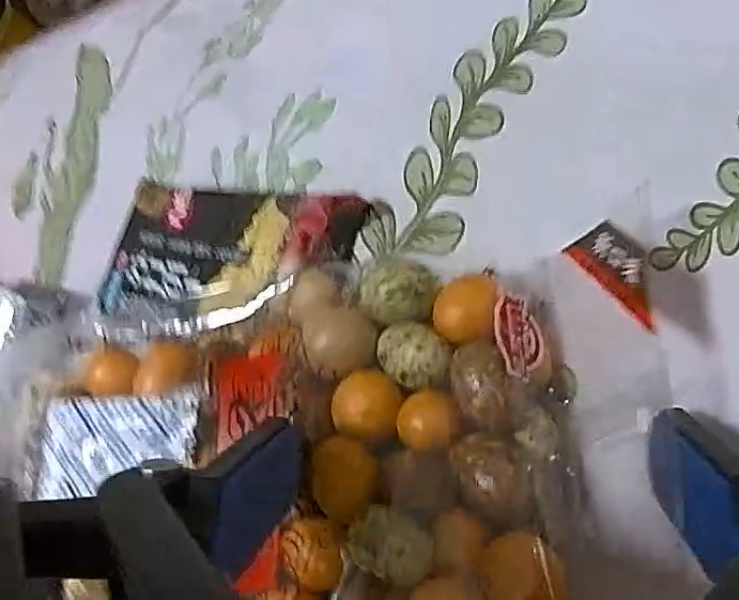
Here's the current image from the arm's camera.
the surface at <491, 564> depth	13 centimetres.
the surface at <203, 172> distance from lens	29 centimetres.
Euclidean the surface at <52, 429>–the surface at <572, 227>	14 centimetres.
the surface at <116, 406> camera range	20 centimetres.
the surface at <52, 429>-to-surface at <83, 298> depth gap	12 centimetres.
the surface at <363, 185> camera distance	23 centimetres.
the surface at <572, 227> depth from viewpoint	18 centimetres.
